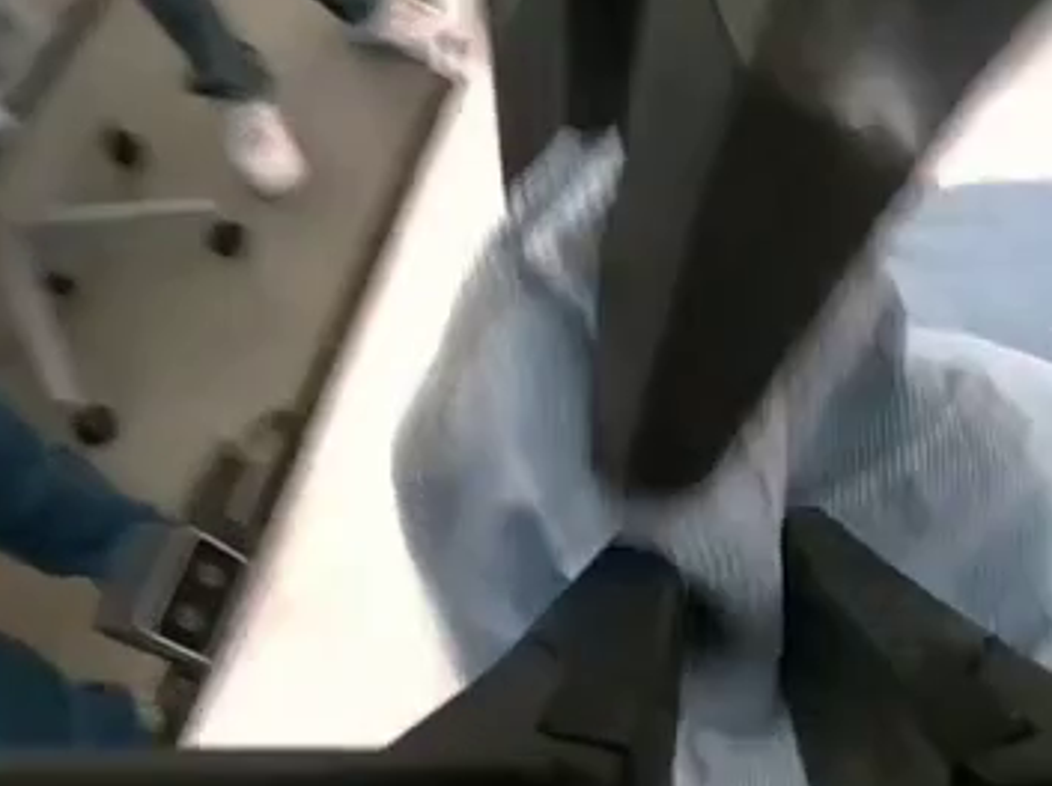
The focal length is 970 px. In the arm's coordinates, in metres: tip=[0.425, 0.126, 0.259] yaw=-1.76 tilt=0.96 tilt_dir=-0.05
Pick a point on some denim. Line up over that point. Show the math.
Denim: pixel (716, 543)
Spot straight below the gripper: (729, 555)
Gap right in the picture: about 0.001 m
Gap up in the picture: about -0.005 m
Picture right, in the arm's axes = (cos(yaw), sin(yaw)) = (cos(-1.76), sin(-1.76)) = (-0.188, -0.982)
Picture up, in the arm's axes = (-sin(yaw), cos(yaw)) = (0.982, -0.188)
Move = gap right * picture right + gap up * picture up = 0.001 * (-0.188, -0.982) + (-0.005) * (0.982, -0.188) = (-0.005, 0.000) m
New position = tip + move = (0.425, 0.126) + (-0.005, 0.000) = (0.420, 0.126) m
Distance to move = sqrt((-0.005)^2 + 0.000^2) = 0.005 m
Lined up already (within 0.02 m)? 0.005 < 0.02, so yes
